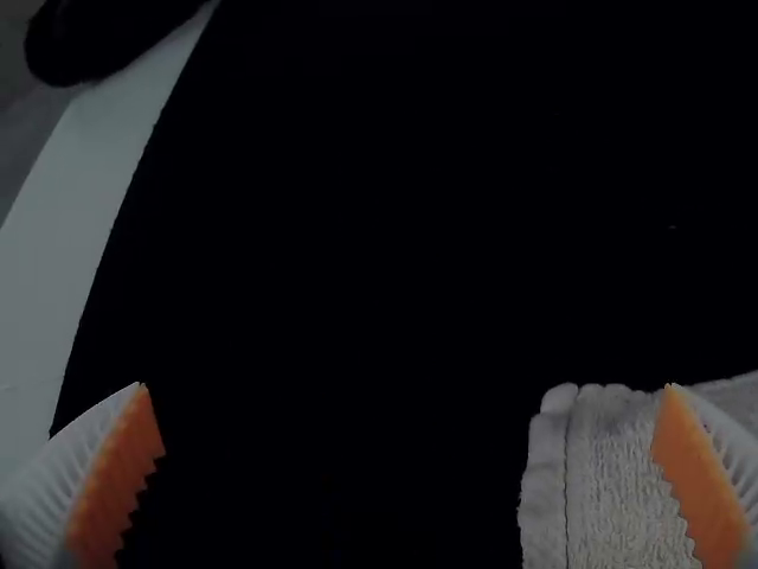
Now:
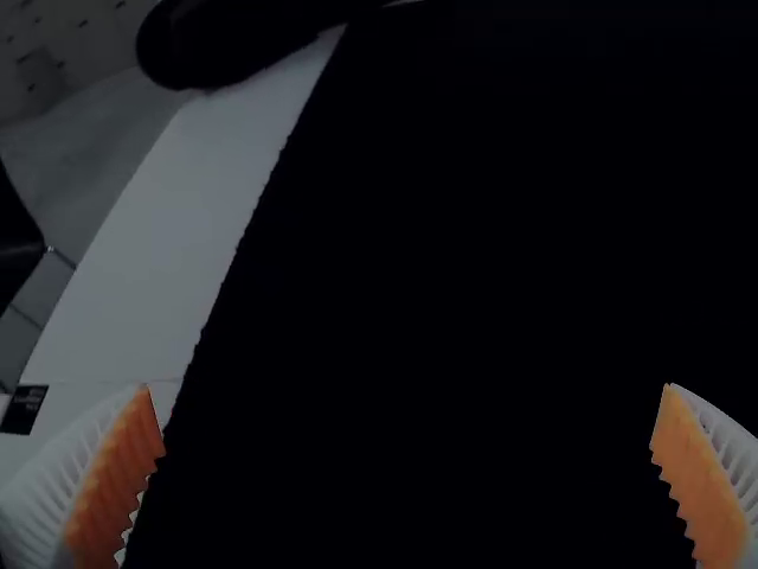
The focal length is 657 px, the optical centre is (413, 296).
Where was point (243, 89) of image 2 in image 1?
[124, 76]
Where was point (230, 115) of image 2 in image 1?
[111, 104]
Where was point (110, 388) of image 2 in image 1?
[8, 394]
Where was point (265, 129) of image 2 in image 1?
[143, 110]
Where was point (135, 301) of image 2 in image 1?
[26, 302]
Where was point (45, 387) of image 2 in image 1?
out of view
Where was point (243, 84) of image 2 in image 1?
[124, 72]
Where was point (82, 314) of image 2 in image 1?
out of view
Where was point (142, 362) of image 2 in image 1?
[34, 362]
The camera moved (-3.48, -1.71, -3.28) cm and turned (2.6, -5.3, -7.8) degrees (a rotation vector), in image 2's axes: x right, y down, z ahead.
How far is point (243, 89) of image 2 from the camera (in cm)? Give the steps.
Same point in image 1: (124, 76)
Lens distortion: too large to triangulate
Estimated depth ≈ 70.2 cm
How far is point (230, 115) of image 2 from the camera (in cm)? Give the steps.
Same point in image 1: (111, 104)
Lens distortion: too large to triangulate
Estimated depth ≈ 65.6 cm
